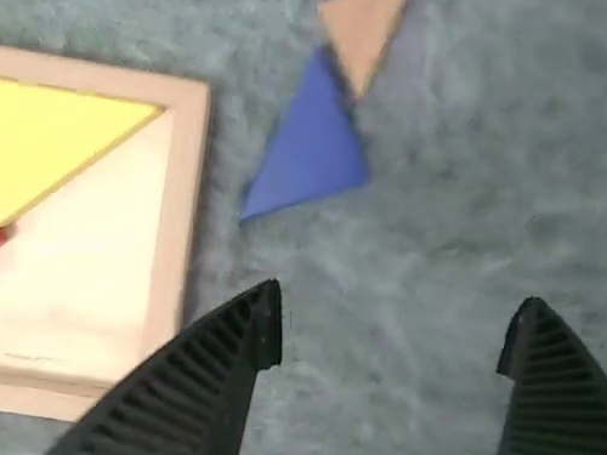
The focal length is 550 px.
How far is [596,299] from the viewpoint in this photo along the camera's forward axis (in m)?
0.20

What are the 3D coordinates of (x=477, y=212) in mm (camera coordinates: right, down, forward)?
(63, -5, 198)

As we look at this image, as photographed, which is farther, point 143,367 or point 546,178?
point 546,178

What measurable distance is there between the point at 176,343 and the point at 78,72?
0.12 metres

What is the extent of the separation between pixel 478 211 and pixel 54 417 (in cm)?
16.5

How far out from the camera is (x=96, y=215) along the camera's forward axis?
7.59 inches

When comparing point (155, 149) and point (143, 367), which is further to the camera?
point (155, 149)

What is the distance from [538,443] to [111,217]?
0.504 feet

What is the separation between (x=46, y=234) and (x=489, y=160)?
0.16 m

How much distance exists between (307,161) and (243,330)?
0.09 m

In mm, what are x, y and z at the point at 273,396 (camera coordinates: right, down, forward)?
(-11, 61, 204)

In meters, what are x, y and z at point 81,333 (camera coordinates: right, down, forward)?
(-0.078, 0.037, 0.198)

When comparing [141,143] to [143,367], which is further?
[141,143]

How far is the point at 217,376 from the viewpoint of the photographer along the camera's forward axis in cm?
9.9

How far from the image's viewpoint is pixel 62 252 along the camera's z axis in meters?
0.19

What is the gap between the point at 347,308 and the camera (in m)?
0.20

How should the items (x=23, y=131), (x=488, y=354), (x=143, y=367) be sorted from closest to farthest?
1. (x=143, y=367)
2. (x=23, y=131)
3. (x=488, y=354)

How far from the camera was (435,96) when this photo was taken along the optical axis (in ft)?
0.64

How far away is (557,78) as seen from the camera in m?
0.20

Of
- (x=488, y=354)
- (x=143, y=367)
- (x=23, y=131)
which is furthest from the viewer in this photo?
(x=488, y=354)

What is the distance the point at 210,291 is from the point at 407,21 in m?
0.12

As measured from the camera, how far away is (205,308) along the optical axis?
0.655 feet

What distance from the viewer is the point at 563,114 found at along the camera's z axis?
7.74 inches
